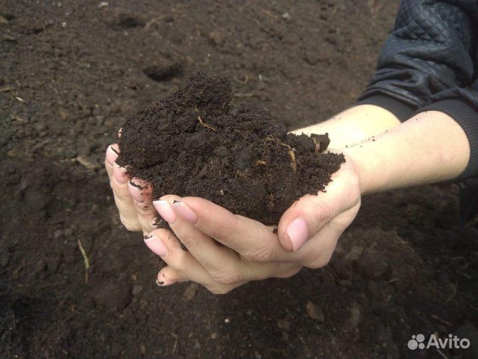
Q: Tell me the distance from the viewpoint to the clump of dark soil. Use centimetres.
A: The estimated depth of the clump of dark soil from the camera is 20.8 cm.
